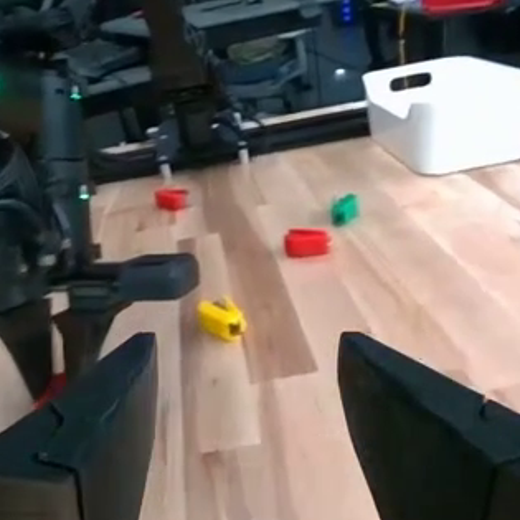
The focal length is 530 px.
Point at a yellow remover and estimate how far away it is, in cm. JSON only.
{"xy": [222, 317], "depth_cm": 37.9}
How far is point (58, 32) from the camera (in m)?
0.286
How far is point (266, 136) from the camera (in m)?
0.743
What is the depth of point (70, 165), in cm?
31.2
